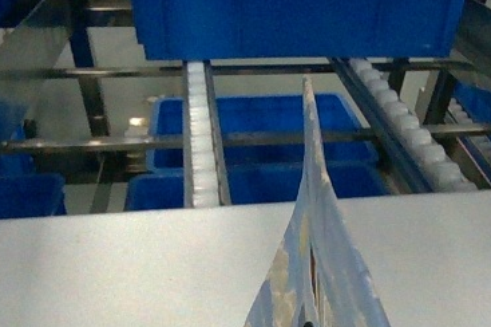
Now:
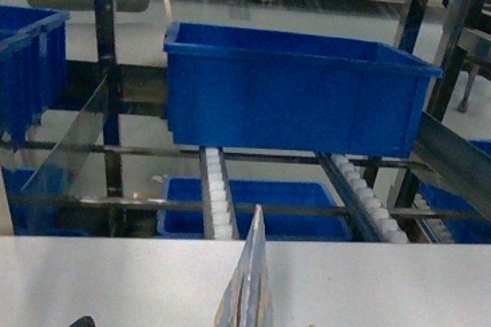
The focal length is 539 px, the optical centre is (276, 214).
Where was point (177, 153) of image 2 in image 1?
[158, 71]
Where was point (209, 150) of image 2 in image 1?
[191, 66]
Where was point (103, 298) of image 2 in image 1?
[3, 325]
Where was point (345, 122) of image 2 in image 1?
[367, 14]
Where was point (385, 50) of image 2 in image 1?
out of view
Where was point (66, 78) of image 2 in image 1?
out of view
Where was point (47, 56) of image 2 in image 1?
out of view
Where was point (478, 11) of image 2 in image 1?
out of view
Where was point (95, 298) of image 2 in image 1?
out of view
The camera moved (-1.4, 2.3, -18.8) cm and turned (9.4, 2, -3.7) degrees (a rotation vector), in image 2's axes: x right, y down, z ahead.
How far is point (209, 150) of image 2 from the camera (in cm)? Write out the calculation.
Same point in image 1: (191, 66)
Lens distortion: small
Without the rotation = (191, 66) rotated by (-9.4, -2, 3.7) degrees = (181, 152)
Parallax in x = 181 - 209 = -28 px
Pixels from centre = 181 - 276 = -95 px
Depth = (focal length · move right - pixels from centre · move ahead) / parallax = (539 · (-1.4) - (-95) · (-18.8)) / (-28) = (-754.6 - 1786) / (-28) = -2540.6 / (-28) = 90.7 cm
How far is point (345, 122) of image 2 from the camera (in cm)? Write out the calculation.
Same point in image 1: (367, 14)
Lens distortion: small
Without the rotation = (367, 14) rotated by (-9.4, -2, 3.7) degrees = (353, 116)
Parallax in x = 353 - 345 = 8 px, too small to triangulate
Depth by eye ≈ 93.1 cm
